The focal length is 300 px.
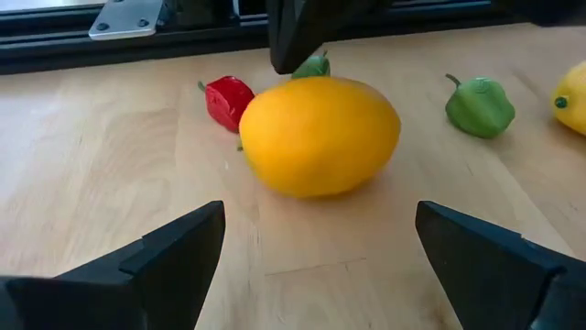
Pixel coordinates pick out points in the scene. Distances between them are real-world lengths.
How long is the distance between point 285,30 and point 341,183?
0.234ft

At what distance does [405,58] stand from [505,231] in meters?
0.177

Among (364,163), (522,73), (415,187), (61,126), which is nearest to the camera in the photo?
(364,163)

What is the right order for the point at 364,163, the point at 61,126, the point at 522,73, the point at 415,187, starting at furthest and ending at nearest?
the point at 522,73, the point at 61,126, the point at 415,187, the point at 364,163

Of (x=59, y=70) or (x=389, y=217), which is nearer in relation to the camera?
(x=389, y=217)

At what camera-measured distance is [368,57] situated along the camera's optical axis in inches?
8.78

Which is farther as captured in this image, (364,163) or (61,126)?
(61,126)

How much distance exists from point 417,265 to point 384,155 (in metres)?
0.049

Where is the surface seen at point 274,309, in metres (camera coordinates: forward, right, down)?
(0.116, -0.008, 0.055)

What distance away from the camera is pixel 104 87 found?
208mm

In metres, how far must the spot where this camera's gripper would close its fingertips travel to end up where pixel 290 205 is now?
0.037

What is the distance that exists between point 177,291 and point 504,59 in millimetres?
259

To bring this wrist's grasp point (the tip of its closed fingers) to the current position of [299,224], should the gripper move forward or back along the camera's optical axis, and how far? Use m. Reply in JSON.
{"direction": "forward", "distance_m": 0.029}

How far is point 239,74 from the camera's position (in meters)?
0.213

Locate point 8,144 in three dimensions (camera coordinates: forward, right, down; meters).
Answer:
(0.175, -0.171, -0.014)

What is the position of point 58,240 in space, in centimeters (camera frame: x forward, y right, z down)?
(13.6, -11.0, 3.4)

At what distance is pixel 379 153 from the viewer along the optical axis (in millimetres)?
123

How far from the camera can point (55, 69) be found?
0.223m

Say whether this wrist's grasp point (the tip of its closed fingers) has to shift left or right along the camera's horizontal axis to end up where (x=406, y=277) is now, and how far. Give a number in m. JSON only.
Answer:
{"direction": "right", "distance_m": 0.036}

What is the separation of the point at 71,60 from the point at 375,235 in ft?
0.816

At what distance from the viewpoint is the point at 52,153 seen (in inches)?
6.68

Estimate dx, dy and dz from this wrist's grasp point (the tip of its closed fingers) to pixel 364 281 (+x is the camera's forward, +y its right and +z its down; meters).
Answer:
(0.012, 0.018, 0.027)

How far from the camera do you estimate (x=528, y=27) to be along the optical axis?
0.244 m

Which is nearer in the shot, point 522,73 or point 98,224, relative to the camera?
point 98,224

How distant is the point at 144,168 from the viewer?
0.529 feet

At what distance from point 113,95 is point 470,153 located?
229mm

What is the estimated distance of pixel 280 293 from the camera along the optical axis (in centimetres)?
11.9
